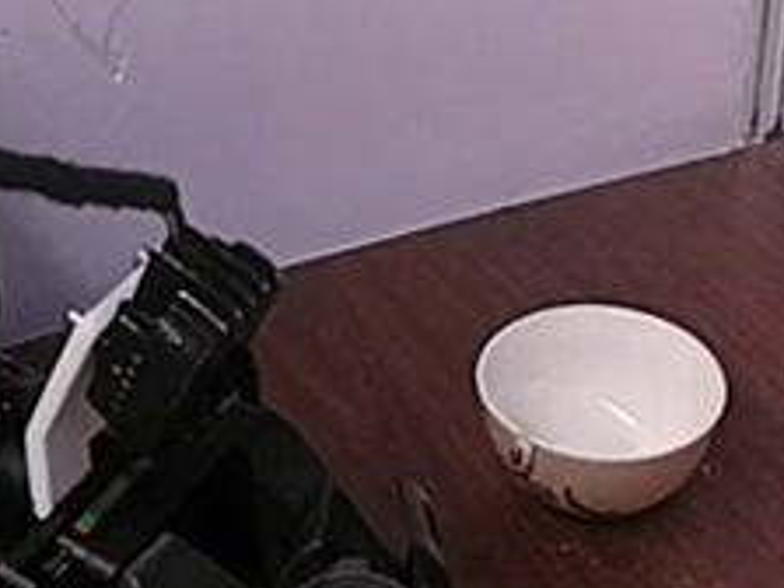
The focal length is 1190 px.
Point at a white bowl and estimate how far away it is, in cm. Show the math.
Location: (603, 397)
Edges: (484, 411), (722, 411)
Size in pixels = 722 - 484 = 238 px
Actual size ~ 11.1 cm
Depth = focal length * actual size / size in pixels = 1190 * 11.1 / 238 = 55.5 cm
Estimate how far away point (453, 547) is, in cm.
55.3
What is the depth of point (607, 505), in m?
0.531
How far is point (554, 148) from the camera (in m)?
0.852
